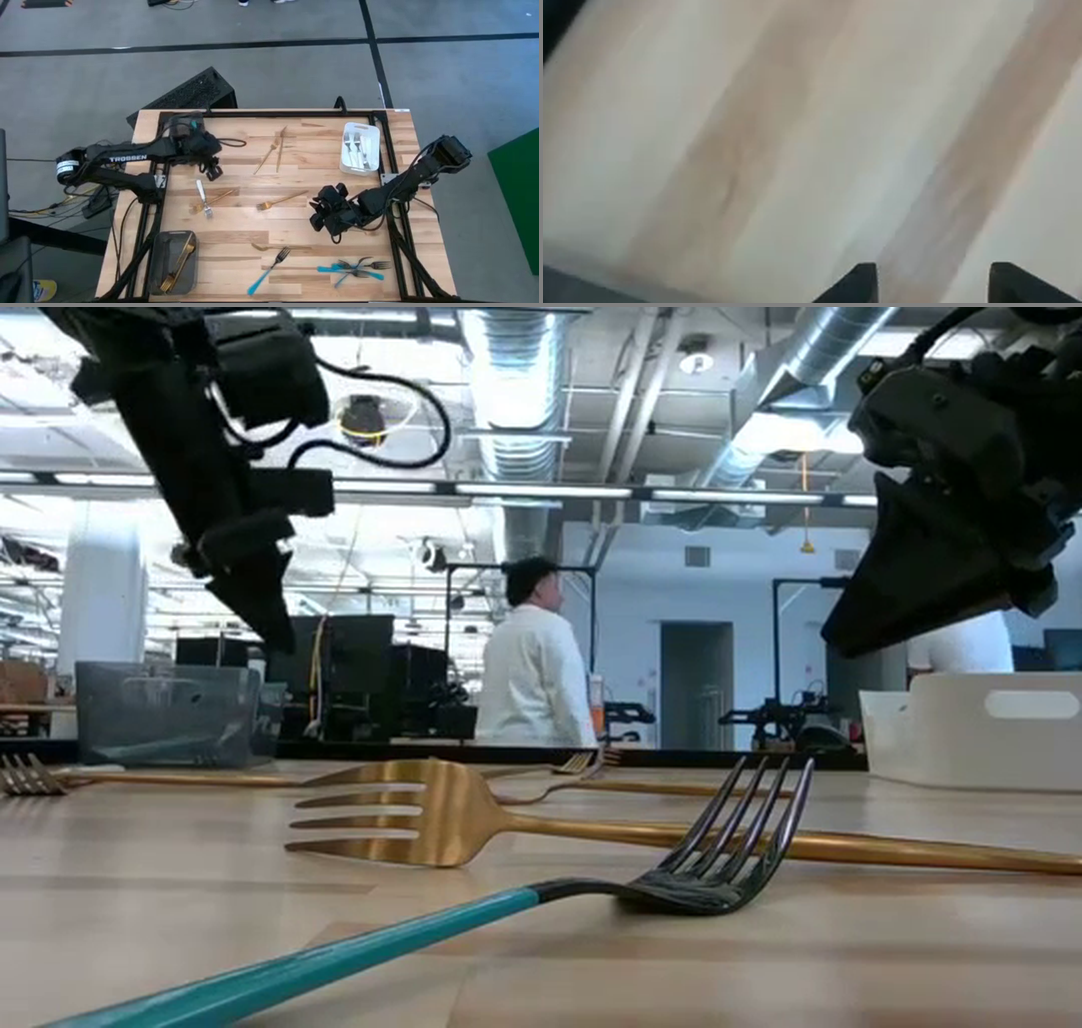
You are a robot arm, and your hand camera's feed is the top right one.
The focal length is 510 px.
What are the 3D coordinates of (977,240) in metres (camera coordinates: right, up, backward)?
(0.065, -0.035, -0.192)

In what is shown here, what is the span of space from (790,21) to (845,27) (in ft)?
0.089

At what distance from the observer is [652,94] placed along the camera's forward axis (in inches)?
10.23

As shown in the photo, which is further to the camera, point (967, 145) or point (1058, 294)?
point (967, 145)

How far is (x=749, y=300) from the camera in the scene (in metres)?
0.217

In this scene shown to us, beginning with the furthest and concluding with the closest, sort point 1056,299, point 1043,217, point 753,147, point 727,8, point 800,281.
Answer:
point 727,8, point 753,147, point 800,281, point 1043,217, point 1056,299

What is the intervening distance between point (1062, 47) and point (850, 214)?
0.367 ft

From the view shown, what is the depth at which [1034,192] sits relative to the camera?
190 mm

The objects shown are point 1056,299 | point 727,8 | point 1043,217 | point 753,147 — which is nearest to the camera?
point 1056,299

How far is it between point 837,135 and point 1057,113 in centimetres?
9.2

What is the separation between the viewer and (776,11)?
250mm

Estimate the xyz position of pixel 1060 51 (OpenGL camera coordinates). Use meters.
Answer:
(0.102, 0.042, -0.201)

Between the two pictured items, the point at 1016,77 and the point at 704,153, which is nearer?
the point at 1016,77

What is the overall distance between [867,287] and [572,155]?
21.6 cm

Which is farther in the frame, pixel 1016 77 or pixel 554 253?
pixel 554 253

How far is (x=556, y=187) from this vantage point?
26.3 cm

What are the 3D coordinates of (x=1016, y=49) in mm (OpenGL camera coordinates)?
(86, 43, -208)

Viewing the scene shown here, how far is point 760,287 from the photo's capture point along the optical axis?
0.217m

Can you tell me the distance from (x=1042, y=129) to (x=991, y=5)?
0.195 ft

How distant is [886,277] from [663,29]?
16.4 cm

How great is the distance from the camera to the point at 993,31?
0.699 feet

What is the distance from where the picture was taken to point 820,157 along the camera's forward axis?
0.224m

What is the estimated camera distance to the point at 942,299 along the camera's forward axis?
19.1cm
